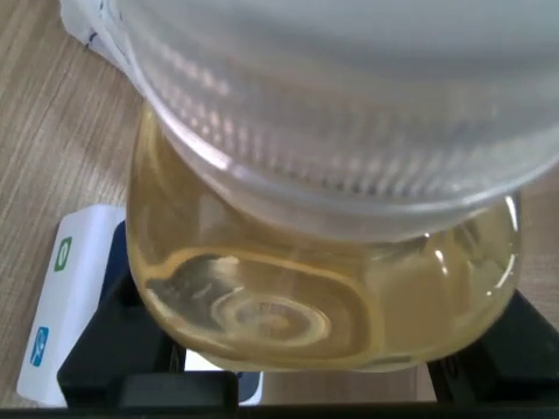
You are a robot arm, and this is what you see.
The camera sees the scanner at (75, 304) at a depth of 0.169 m.
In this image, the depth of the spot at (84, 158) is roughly 0.234 m.
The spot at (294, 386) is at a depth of 0.312 m.
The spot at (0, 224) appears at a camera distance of 0.197 m.
